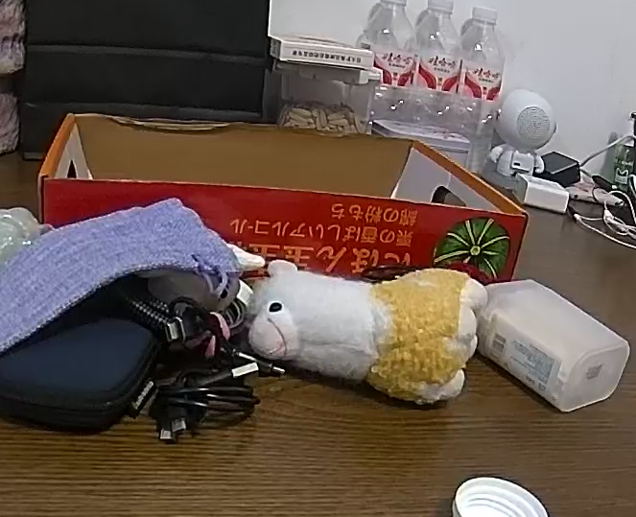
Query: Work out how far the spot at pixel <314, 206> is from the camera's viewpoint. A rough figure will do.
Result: 18 inches
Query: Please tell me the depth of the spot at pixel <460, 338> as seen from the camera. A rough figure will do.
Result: 14 inches
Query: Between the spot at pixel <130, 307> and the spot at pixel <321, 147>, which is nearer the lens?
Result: the spot at pixel <130, 307>
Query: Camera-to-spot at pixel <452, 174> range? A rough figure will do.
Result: 24 inches
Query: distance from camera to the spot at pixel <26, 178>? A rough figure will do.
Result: 26 inches
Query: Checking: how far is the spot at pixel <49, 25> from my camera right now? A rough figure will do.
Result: 27 inches
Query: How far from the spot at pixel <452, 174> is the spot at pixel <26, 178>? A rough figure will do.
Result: 16 inches
